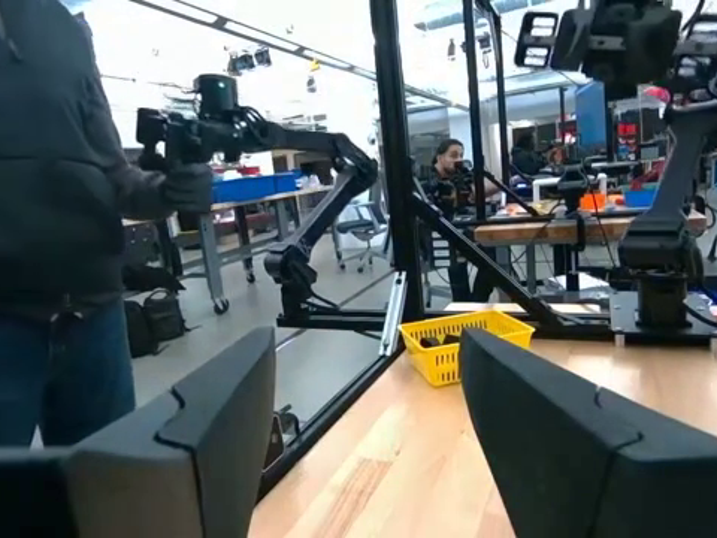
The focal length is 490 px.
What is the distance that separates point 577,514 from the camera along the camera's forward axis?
0.224 feet

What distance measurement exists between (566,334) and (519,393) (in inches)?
28.22

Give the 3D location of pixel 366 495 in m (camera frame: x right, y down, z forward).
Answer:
(0.007, 0.200, 0.431)

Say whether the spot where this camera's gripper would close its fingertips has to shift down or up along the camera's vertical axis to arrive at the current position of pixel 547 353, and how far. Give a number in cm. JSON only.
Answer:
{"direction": "down", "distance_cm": 10.1}

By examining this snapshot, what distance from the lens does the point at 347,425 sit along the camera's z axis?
1.823 feet

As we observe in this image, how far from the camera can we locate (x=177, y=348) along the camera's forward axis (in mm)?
3419

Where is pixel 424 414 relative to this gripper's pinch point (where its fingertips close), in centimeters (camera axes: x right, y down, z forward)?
(7.2, 14.9, 45.2)

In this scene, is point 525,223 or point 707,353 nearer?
point 707,353

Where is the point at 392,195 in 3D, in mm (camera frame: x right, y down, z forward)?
(54, -122, 807)

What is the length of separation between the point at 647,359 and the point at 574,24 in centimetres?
42.2

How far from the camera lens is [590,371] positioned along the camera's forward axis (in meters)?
0.630

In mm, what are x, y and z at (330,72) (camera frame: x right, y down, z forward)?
(-299, -2090, 5143)

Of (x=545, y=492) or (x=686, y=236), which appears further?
(x=686, y=236)

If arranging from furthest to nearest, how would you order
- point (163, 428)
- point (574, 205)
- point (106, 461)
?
point (574, 205) > point (163, 428) > point (106, 461)

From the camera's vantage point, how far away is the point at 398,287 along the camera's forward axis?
0.816m

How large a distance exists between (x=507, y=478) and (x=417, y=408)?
1.677ft

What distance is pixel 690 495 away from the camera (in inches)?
1.97

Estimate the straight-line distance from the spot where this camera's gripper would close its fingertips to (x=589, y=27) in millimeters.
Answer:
498

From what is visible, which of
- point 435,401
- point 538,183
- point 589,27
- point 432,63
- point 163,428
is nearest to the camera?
point 163,428

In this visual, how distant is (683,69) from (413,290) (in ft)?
1.531

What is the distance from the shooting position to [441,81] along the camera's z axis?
16.637 ft

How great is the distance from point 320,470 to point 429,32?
5.248 metres

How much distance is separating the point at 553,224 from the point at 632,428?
1.981 m

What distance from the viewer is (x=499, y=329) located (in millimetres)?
699

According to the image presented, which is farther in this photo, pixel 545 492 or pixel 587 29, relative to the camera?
pixel 587 29

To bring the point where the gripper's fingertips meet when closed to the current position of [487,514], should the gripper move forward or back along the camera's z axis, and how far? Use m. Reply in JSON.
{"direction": "forward", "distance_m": 0.286}

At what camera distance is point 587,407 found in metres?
0.070
